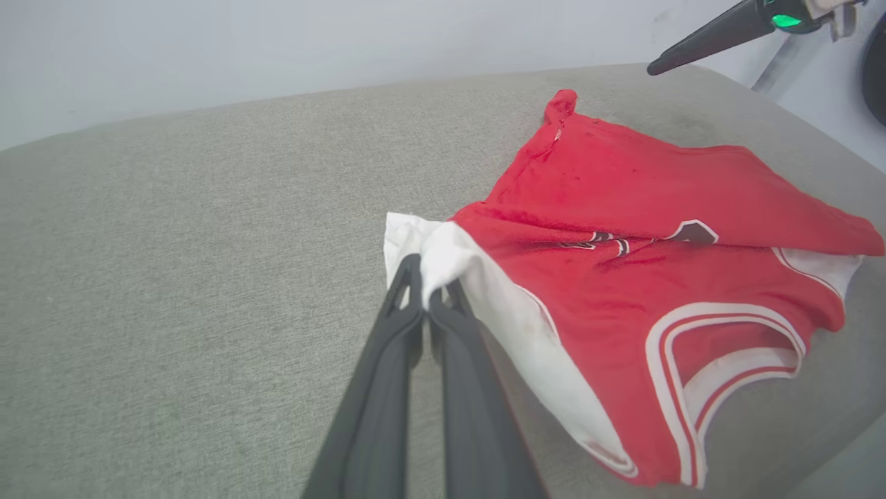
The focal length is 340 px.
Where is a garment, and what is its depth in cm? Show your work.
Location: (653, 267)
Opposite edges: (518, 153), (775, 377)
Size in the image = sqrt((775 - 518)**2 + (377 - 153)**2) = 341 px
Physical size ~ 25.8 cm
Distance = focal length * physical size / size in the image = 340 * 25.8 / 341 = 25.7 cm
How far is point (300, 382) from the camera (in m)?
0.196
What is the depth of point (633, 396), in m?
0.194
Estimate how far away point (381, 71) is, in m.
0.614
